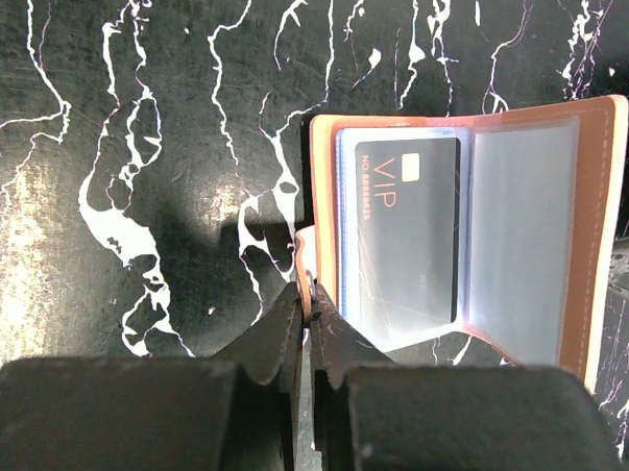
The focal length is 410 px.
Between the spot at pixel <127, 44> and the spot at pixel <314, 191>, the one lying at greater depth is the spot at pixel <314, 191>.
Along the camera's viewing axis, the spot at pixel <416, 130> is 167 millimetres out.
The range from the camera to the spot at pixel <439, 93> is 186 millimetres.
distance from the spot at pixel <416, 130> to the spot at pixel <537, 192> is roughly 52 millimetres
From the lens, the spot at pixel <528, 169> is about 146 millimetres away.
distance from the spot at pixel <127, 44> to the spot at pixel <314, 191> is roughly 81 millimetres
